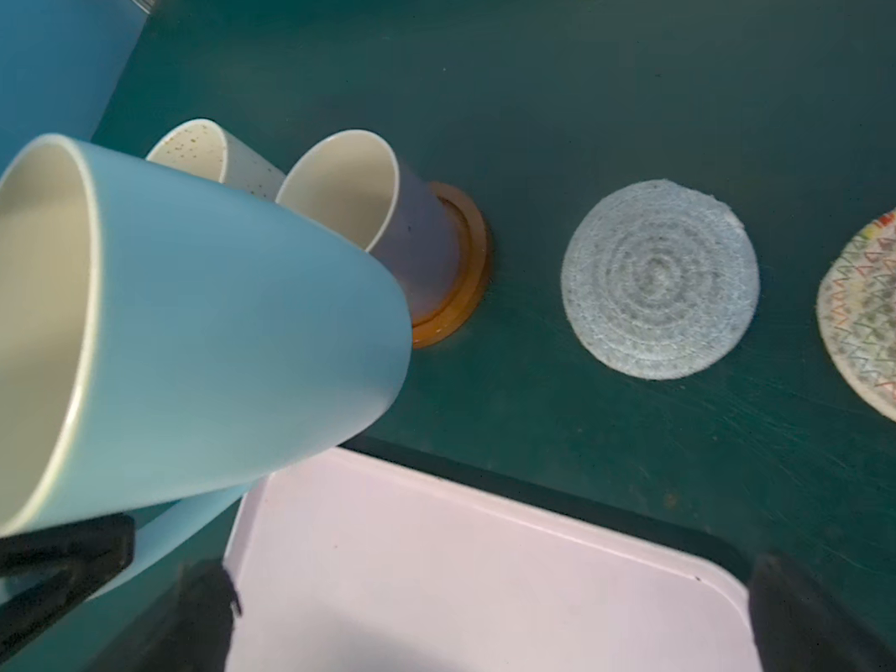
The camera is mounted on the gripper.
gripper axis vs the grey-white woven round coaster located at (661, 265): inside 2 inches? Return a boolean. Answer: false
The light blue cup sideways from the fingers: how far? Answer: left: 2.4 inches
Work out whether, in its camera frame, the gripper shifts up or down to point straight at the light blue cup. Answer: up
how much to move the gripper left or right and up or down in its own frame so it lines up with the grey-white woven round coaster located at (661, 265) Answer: right: 4.2 inches, then down: 2.2 inches
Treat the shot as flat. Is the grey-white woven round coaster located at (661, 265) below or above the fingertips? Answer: above
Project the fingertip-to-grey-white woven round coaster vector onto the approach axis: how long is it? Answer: 8.7 inches
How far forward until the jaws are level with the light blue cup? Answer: 1.5 inches
